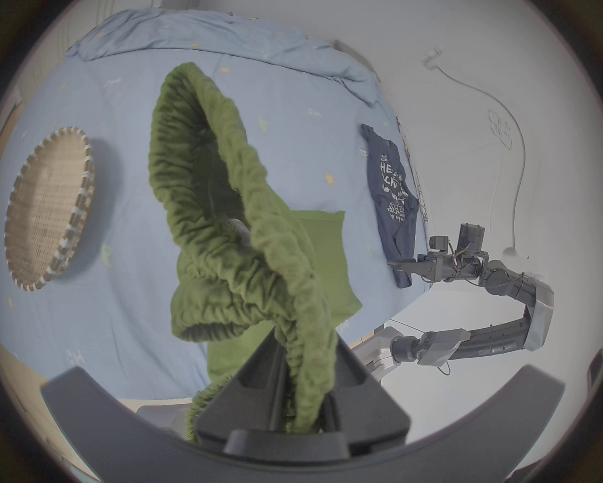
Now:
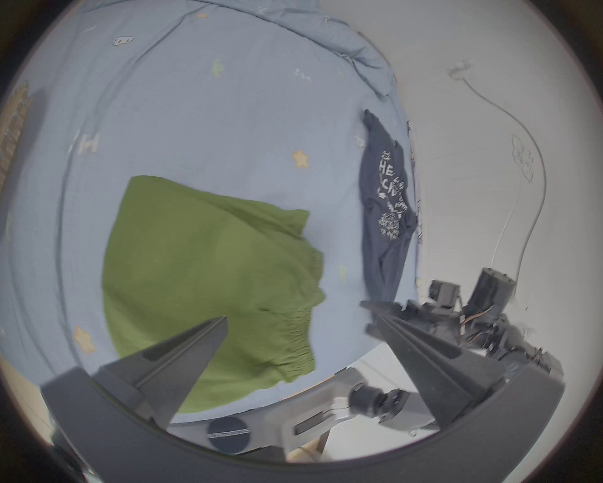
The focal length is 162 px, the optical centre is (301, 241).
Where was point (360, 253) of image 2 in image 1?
[378, 234]
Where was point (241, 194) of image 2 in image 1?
[303, 208]
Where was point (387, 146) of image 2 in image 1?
[383, 150]
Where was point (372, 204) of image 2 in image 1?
[381, 198]
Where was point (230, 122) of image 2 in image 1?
[283, 163]
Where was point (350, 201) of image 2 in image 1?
[364, 199]
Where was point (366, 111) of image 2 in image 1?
[362, 126]
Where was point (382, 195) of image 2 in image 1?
[387, 189]
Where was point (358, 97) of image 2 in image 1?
[354, 113]
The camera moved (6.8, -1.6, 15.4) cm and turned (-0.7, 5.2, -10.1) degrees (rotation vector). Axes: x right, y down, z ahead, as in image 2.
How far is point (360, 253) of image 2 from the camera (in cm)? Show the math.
In image 1: (378, 234)
Lens distortion: small
Corrected for the turn = (378, 234) rotated by (0.7, -5.2, 10.1) degrees = (361, 244)
Parallax in y = 244 - 253 = -9 px, too small to triangulate
Estimated depth: about 37.0 cm
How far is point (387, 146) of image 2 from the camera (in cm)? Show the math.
In image 1: (383, 150)
Lens distortion: too large to triangulate
Estimated depth: about 41.4 cm
